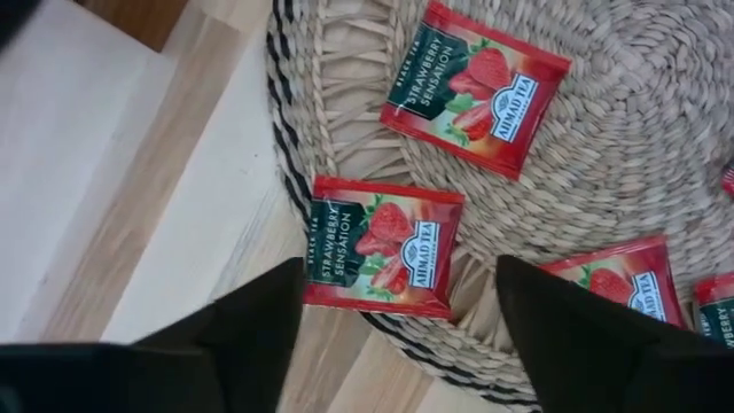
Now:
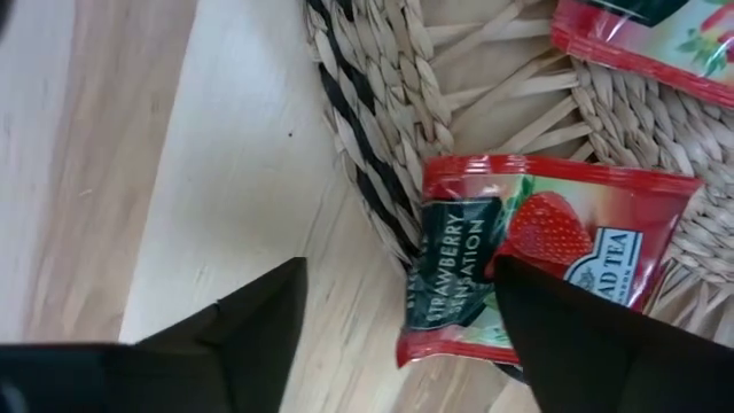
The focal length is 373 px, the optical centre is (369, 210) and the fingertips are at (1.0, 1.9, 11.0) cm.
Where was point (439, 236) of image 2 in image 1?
[326, 221]
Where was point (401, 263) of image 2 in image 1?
[304, 231]
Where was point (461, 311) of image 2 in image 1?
[343, 275]
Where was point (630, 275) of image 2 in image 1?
[435, 247]
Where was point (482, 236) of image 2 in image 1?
[350, 224]
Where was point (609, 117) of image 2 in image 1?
[419, 164]
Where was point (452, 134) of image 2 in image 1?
[334, 163]
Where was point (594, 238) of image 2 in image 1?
[414, 226]
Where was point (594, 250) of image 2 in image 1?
[415, 233]
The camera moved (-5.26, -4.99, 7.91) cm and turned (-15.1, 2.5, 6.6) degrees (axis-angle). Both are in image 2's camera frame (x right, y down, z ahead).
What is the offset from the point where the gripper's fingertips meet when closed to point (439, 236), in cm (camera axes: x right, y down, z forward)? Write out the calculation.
Match in image 1: (326, 221)
Lens distortion: small
With the camera's turn undone = (326, 221) rotated by (15.1, -2.5, -6.6) degrees = (304, 127)
Parallax in x = 304 - 439 = -135 px
Pixels from centre = 304 - 369 = -65 px
Depth = (focal length * move right - pixels from centre * move ahead) / parallax = (373 * (-5.26) - (-65) * 7.91) / (-135) = (-1961.98 - (-514.15)) / (-135) = -1447.83 / (-135) = 10.7 cm
Right of the camera = (x - centre x) * depth / focal length = (439 - 369) * 10.7 / 373 = 2.0 cm
Down from the camera = (y - centre y) * depth / focal length = (236 - 210) * 10.7 / 373 = 0.7 cm
Offset = (right, down, depth) - fingertips = (2.0, 0.7, 10.7) - (1.0, 1.9, 11.0) = (1.0, -1.2, -0.3) cm
Between the fingers? maybe
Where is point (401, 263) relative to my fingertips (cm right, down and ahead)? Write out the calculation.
Match in image 1: (304, 231)
Lens distortion: small
With the camera's turn undone = (304, 231) rotated by (15.1, -2.5, -6.6) degrees = (283, 140)
Parallax in y = 140 - 263 = -123 px
Pixels from centre = 140 - 210 = -70 px
Depth = (focal length * move down - pixels from centre * move ahead) / parallax = (373 * (-4.99) - (-70) * 7.91) / (-123) = (-1861.27 - (-553.7)) / (-123) = -1307.57 / (-123) = 10.6 cm
Right of the camera = (x - centre x) * depth / focal length = (401 - 369) * 10.6 / 373 = 0.9 cm
Down from the camera = (y - centre y) * depth / focal length = (263 - 210) * 10.6 / 373 = 1.5 cm
Offset = (right, down, depth) - fingertips = (0.9, 1.5, 10.6) - (1.0, 1.9, 11.0) = (-0.1, -0.4, -0.4) cm
Between the fingers? yes
